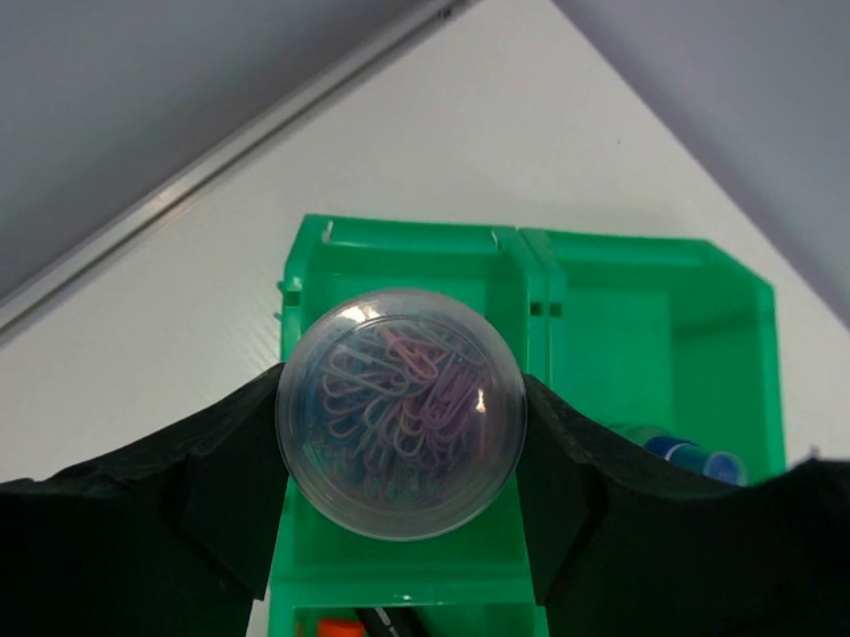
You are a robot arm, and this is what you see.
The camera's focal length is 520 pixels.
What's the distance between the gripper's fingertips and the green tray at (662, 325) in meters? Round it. 0.24 meters.
